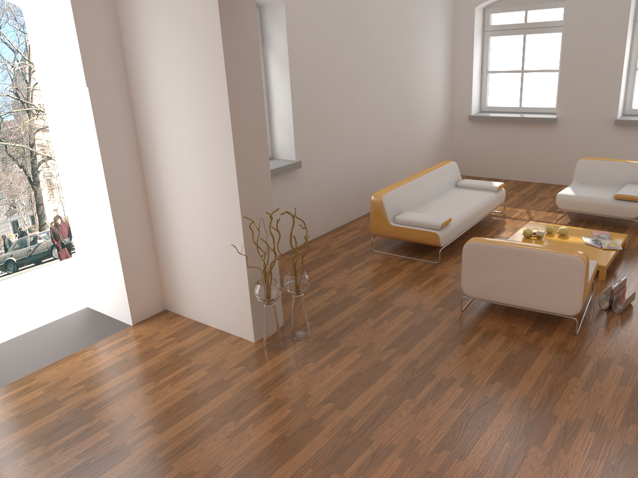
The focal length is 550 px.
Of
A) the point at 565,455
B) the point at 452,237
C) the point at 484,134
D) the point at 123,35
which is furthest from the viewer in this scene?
the point at 484,134

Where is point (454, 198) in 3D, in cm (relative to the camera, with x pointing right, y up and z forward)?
(162, 48, 661)

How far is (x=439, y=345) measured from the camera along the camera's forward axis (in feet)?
13.7

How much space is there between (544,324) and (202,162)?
9.65 ft

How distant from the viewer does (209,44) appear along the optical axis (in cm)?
370

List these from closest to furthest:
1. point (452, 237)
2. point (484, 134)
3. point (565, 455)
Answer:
point (565, 455) < point (452, 237) < point (484, 134)

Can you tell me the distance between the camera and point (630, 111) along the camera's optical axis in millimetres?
7788

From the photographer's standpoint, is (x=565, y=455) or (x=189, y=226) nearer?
(x=565, y=455)

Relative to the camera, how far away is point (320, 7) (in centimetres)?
606

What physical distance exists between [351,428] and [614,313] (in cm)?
255

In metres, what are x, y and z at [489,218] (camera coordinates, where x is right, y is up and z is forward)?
(2.16, 0.26, 7.01)

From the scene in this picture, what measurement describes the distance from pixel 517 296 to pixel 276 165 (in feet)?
9.43

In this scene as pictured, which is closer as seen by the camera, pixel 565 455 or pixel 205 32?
pixel 565 455

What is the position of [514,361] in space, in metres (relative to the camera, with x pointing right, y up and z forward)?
(1.38, -0.87, 3.90)

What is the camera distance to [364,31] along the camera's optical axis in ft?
22.3

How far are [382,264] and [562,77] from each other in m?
4.37

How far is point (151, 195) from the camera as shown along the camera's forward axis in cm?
463

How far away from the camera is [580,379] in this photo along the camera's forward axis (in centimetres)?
366

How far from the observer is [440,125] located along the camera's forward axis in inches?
347

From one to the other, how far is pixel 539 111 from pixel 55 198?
6947 mm

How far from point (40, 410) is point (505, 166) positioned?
7.39 metres

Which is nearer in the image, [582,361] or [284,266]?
[582,361]

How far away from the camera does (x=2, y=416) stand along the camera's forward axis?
3.64 meters
